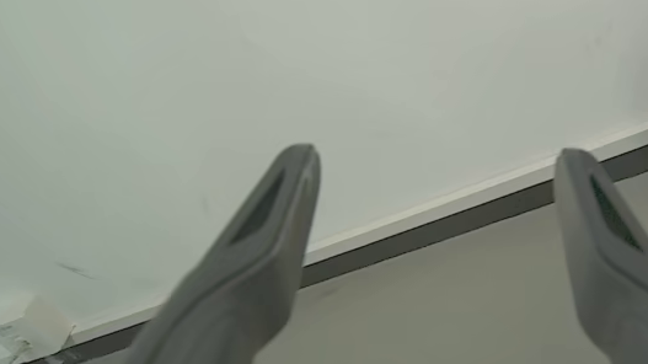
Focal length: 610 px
Along the camera's viewing axis, the surface at (339, 230) is eighty-eight centimetres out.
Looking through the camera, the surface at (608, 64) is about sixty-four centimetres away.
Of the surface at (572, 22) and the surface at (279, 94), the lower depth value goes to the surface at (572, 22).
